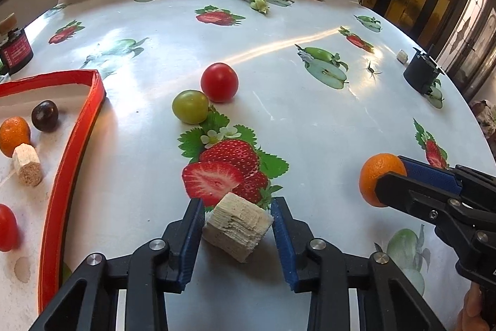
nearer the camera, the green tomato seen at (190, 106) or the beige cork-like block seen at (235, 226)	The beige cork-like block
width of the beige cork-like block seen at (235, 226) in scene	2.9 cm
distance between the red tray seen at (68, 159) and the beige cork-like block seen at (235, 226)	11.2 cm
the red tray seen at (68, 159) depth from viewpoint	10.9 cm
